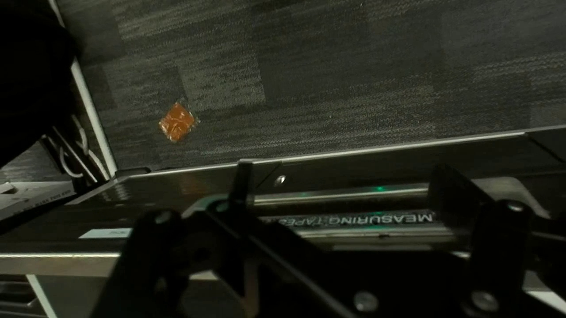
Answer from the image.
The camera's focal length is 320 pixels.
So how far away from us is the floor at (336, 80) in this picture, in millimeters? around 1043 mm
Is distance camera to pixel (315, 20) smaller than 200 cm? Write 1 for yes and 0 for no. 1
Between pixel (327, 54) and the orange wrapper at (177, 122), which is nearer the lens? pixel (327, 54)
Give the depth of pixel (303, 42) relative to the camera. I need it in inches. around 41.1 in
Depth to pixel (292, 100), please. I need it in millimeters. around 1105 mm
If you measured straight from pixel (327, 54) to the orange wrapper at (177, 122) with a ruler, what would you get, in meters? around 0.637 m
